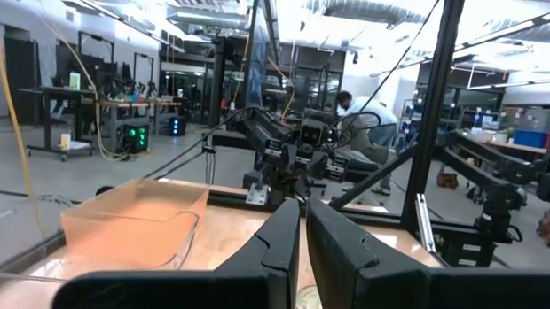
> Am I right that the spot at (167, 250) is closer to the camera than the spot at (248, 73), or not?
yes
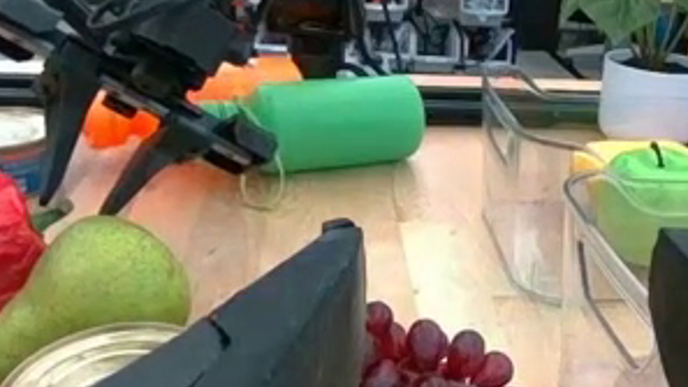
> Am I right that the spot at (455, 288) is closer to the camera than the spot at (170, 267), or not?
no
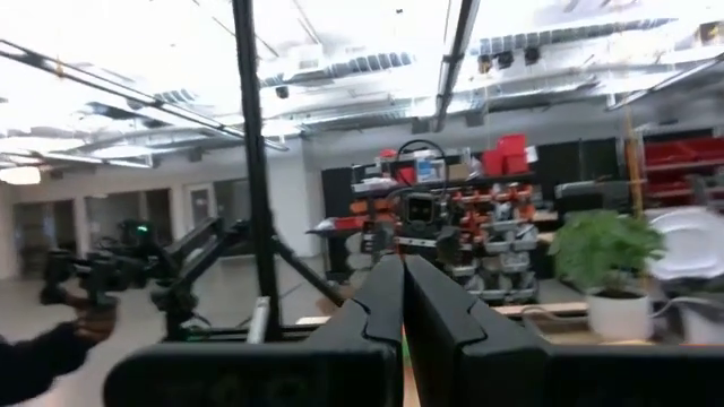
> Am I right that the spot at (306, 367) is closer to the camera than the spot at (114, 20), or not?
yes
